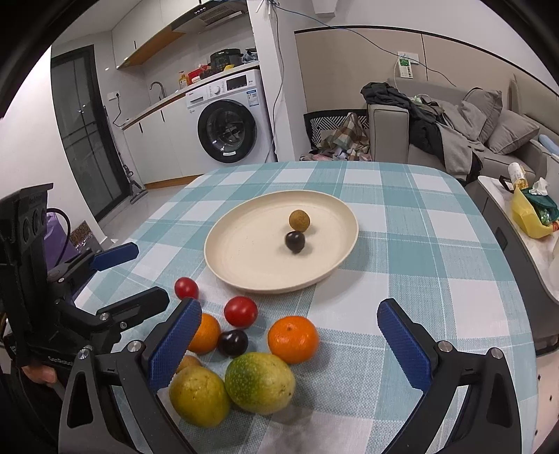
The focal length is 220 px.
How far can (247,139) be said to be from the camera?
129.4cm

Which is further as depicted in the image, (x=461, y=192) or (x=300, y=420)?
(x=461, y=192)

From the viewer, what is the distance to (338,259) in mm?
235

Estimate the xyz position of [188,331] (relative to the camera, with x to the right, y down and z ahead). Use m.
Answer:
(-0.050, 0.045, 0.091)

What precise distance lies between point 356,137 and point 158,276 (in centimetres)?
168.4

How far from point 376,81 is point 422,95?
427 mm

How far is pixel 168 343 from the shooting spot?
7.1cm

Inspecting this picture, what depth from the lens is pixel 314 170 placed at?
0.47 m

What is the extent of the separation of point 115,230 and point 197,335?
207.2cm

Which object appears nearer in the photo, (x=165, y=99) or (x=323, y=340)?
(x=323, y=340)

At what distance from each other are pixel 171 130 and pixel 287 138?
1110mm

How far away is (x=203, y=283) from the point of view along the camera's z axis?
25.0 cm

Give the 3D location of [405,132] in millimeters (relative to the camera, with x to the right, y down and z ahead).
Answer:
(578, -541, 850)

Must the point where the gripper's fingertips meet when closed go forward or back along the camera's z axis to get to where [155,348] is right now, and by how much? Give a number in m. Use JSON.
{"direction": "back", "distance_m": 0.066}

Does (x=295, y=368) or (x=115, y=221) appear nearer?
(x=295, y=368)

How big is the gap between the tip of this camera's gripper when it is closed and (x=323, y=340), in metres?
0.07

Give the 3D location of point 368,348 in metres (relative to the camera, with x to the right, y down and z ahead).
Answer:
(0.068, 0.091, 0.159)

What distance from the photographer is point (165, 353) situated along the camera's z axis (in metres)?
0.07

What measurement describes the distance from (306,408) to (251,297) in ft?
0.42

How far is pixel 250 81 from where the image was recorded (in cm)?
105.2

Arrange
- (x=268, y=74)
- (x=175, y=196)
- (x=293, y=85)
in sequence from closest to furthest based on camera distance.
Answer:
(x=175, y=196)
(x=268, y=74)
(x=293, y=85)

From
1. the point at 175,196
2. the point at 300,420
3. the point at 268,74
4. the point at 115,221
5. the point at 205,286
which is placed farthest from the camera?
the point at 115,221

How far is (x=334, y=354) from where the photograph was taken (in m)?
0.16

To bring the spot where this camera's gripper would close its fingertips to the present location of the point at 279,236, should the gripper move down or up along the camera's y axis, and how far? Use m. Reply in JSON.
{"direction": "up", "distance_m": 0.043}

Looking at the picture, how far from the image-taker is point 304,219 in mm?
278

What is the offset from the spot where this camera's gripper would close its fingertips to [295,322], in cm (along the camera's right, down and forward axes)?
(0.4, 2.7, 3.0)

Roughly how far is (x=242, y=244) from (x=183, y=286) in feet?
0.34
